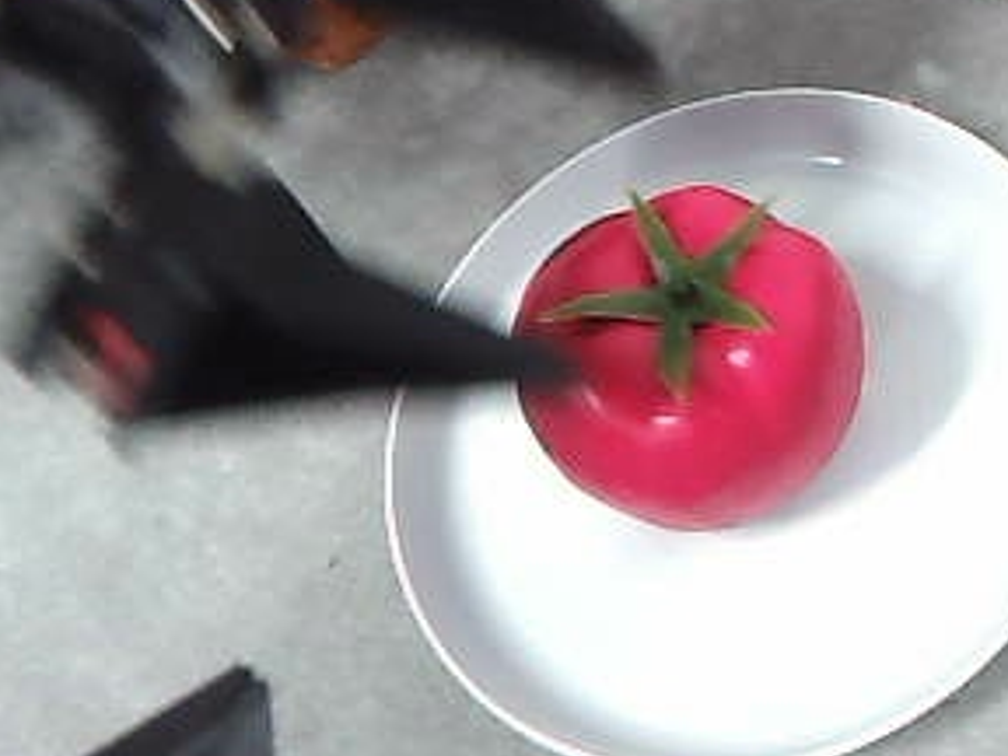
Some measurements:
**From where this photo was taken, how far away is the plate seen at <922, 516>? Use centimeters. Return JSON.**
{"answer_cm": 37.2}

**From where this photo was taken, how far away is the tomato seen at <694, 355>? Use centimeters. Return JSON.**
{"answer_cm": 33.4}

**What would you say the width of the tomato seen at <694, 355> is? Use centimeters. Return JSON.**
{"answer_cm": 7.9}

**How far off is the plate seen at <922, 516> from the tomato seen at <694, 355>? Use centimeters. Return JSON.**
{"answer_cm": 7.6}

